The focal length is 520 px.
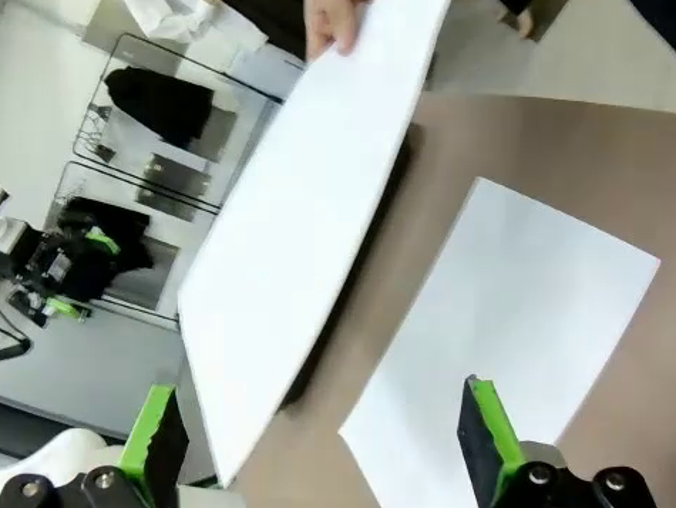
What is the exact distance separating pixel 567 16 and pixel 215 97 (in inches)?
99.37

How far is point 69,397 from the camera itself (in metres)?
3.721

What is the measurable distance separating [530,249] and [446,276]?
0.286 feet

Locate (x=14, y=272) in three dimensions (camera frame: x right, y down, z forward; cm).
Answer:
(-39.5, 2.5, 55.1)

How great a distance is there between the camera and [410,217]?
47.9cm

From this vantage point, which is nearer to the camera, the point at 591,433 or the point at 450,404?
the point at 591,433

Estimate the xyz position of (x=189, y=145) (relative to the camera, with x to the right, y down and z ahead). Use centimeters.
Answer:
(-99.0, -72.6, 333.2)

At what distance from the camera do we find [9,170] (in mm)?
3051

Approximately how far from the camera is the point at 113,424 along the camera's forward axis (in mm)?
3894

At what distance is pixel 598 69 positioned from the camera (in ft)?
3.782

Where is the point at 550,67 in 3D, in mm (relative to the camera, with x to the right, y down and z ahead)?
(605, -518, 1318)

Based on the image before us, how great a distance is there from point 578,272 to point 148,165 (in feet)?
11.265

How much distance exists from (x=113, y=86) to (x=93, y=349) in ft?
6.599

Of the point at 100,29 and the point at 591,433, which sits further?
the point at 100,29

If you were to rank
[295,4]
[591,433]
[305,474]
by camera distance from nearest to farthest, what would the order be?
[591,433] → [305,474] → [295,4]

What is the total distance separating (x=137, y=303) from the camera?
3624 mm

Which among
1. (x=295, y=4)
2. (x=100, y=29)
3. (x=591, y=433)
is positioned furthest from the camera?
(x=100, y=29)

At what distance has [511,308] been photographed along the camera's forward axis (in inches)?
13.10

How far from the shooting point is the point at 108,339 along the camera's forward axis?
144.88 inches

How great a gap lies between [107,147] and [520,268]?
342.8cm

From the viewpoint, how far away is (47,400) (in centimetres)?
367.7

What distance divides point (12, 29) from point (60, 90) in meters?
0.584

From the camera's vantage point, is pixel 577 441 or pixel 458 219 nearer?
pixel 577 441
